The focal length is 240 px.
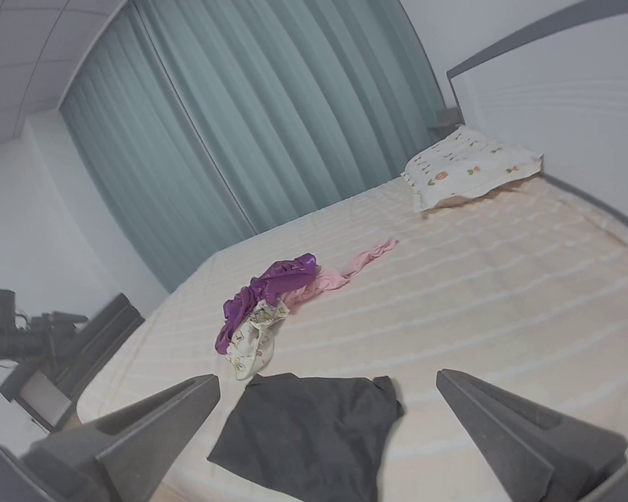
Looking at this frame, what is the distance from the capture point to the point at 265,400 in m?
0.38

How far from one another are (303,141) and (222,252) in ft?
3.38

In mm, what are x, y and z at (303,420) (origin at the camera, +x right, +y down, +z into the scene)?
(-17, 253, 309)

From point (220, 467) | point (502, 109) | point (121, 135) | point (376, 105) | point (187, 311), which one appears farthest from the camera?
point (121, 135)

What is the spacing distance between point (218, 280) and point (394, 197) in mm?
979

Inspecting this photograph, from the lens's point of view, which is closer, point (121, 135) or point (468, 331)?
point (468, 331)

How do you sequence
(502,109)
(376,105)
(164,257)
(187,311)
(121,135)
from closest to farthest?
(502,109), (187,311), (376,105), (121,135), (164,257)

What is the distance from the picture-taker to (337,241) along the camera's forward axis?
0.93 metres

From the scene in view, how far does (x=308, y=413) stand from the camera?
1.045 feet

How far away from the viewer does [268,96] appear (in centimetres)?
149.3

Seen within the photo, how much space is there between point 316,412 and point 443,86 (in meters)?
1.71

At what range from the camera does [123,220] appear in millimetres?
2309

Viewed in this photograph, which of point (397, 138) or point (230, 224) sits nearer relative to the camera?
point (397, 138)

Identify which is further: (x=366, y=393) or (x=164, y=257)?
(x=164, y=257)

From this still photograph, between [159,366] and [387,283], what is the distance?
0.83m

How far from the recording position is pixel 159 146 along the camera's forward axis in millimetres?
1812

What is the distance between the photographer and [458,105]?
102.7 cm

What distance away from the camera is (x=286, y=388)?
0.38 m

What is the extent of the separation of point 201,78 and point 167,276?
2.15 meters

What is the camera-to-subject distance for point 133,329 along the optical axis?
85.09 inches

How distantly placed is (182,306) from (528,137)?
64.87 inches

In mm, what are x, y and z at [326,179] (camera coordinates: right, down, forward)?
(92, -522, 1712)

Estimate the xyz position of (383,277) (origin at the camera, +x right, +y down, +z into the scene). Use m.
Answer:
(0.176, 0.067, 0.589)
